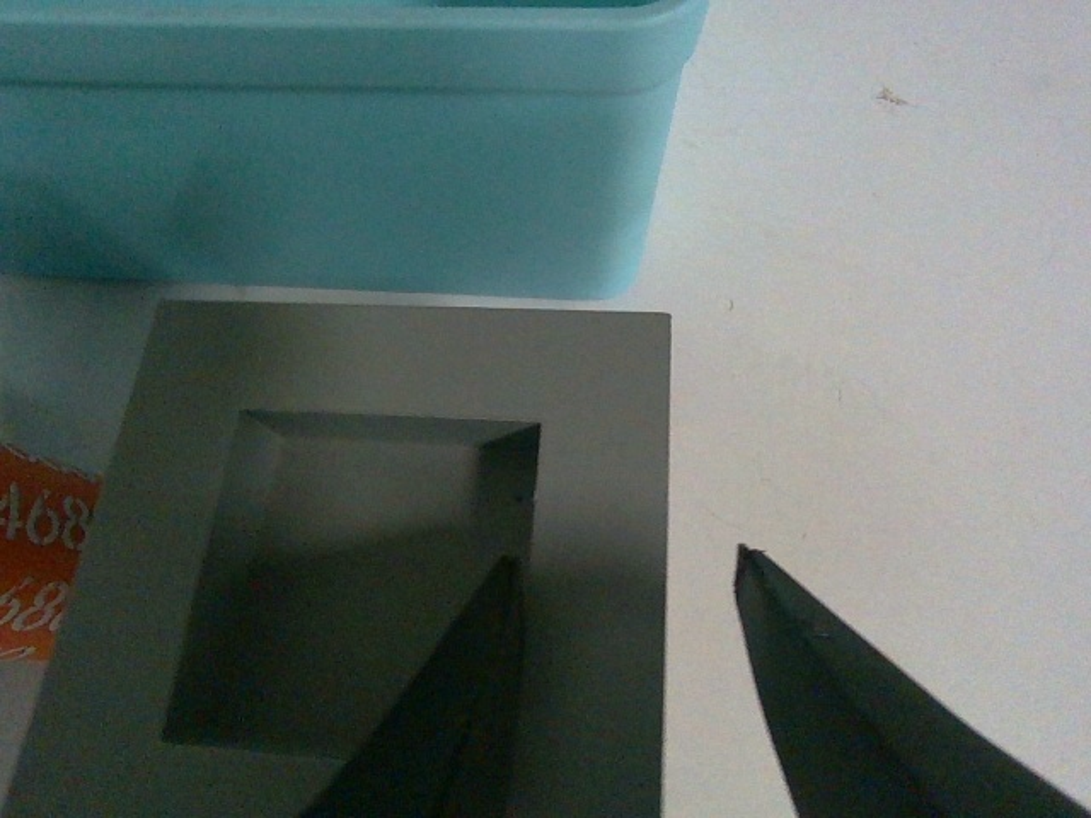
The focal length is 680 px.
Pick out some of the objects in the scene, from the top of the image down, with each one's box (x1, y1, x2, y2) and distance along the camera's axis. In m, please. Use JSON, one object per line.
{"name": "light blue plastic container", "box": [0, 0, 706, 298], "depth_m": 0.135}
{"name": "gray square box", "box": [3, 303, 670, 818], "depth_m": 0.108}
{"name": "orange stencil", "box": [0, 443, 101, 661], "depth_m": 0.144}

